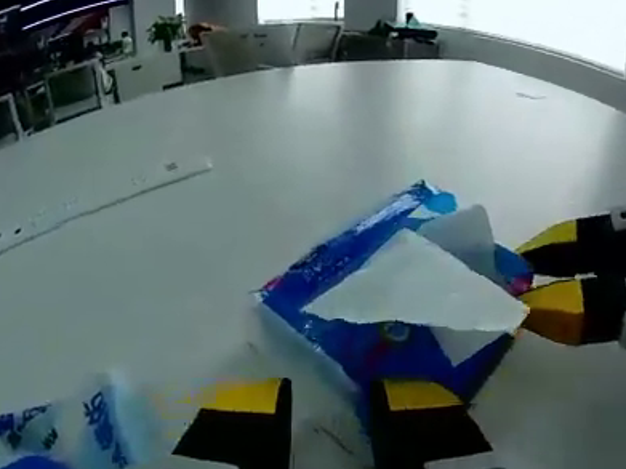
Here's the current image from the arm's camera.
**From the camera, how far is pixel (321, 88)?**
That's 695 mm.

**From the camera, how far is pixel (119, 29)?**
That's 3855 mm.

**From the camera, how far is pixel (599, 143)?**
That's 471 mm.

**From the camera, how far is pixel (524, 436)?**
That's 114 mm.

